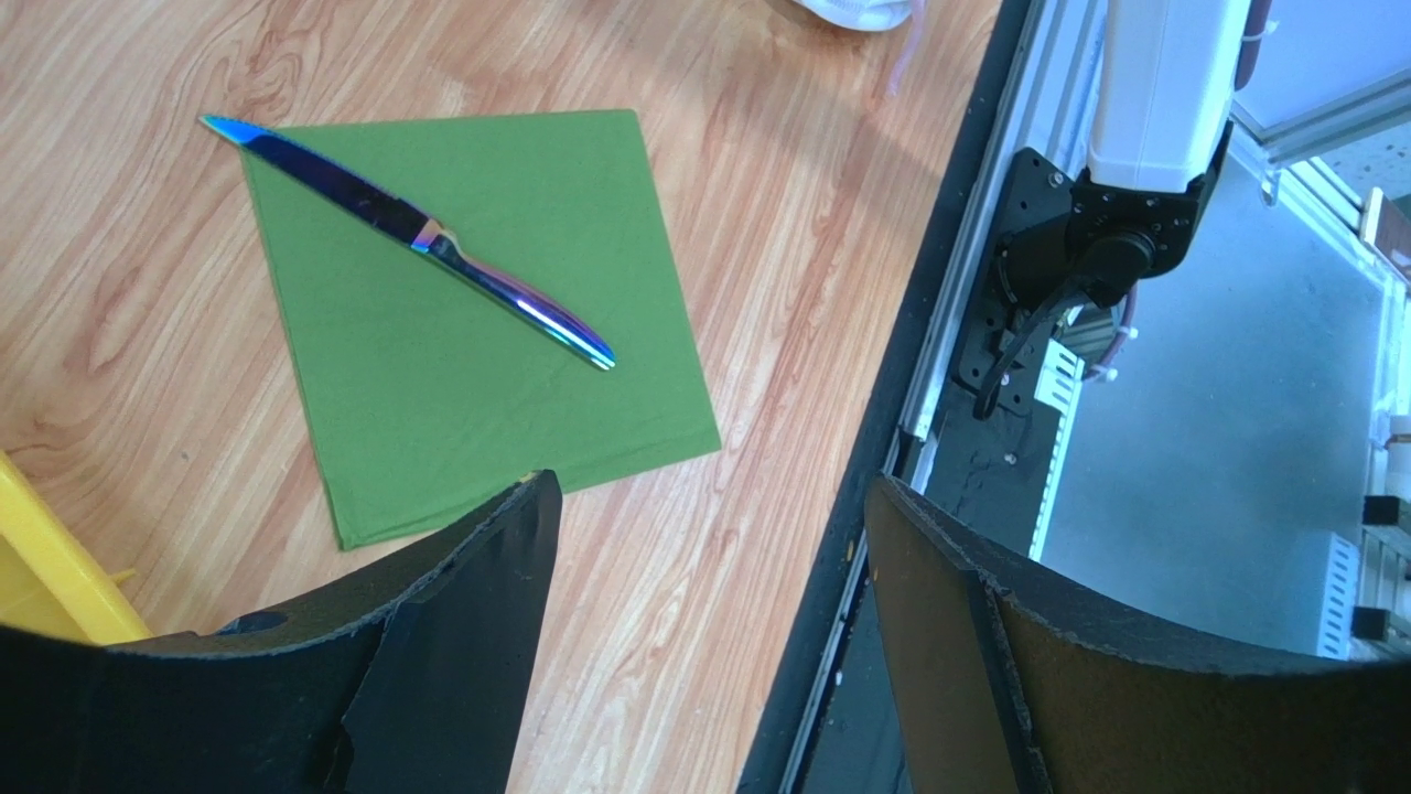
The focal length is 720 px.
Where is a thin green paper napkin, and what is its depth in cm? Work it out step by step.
Location: (453, 400)
Endpoints: (290, 346), (670, 249)
Size in the image = sqrt((670 - 290)^2 + (346 - 249)^2) = 392 px
Real size ≈ 19.9 cm
Distance = focal length * real size / size in the image = 720 * 19.9 / 392 = 36.6 cm
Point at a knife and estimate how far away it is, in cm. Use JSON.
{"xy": [325, 178], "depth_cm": 33.8}
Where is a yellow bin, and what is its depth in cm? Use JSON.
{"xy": [51, 560], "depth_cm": 23.5}
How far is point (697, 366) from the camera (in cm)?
41.0
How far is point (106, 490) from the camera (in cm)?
29.3
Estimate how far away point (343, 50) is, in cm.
35.2
